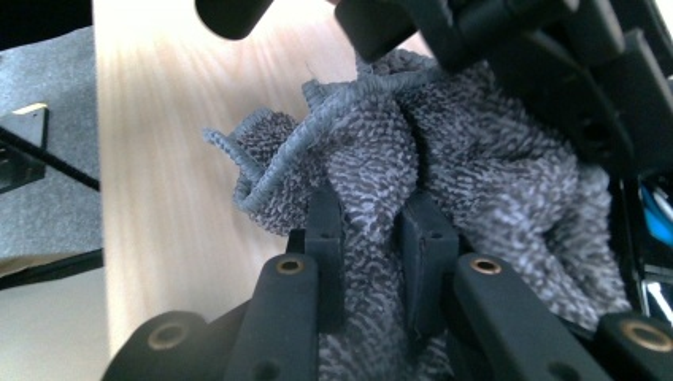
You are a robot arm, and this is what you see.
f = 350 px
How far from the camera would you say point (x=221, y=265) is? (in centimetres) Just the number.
12.6

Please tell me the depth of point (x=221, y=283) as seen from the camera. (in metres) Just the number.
0.123

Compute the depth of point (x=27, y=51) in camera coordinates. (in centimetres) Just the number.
137.3

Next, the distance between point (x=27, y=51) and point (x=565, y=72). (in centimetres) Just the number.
190.3

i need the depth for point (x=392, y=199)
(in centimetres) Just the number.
8.6

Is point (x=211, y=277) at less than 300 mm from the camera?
yes

